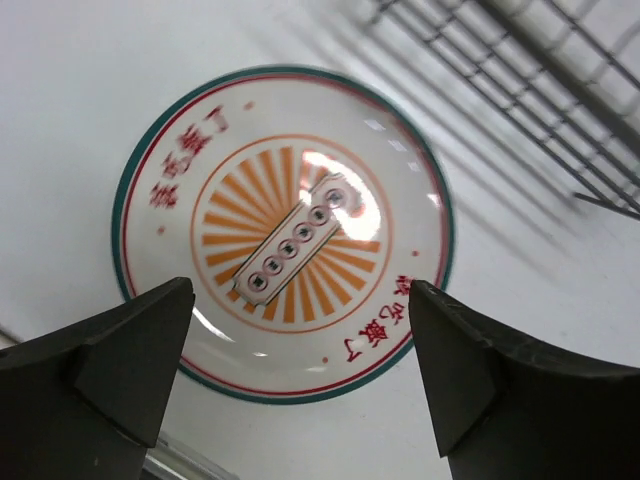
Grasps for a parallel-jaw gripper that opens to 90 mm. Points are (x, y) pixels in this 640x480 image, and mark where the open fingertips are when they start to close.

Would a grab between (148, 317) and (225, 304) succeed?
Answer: No

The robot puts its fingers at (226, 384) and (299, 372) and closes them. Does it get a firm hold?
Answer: No

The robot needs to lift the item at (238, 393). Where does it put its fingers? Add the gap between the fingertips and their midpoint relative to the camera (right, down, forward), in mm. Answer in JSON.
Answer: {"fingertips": [[291, 354], [308, 431]], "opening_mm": 59, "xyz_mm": [-8, 102, 266]}

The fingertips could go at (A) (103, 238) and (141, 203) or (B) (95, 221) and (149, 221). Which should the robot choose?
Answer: B

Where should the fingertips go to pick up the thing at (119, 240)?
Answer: [[95, 217], [147, 223]]

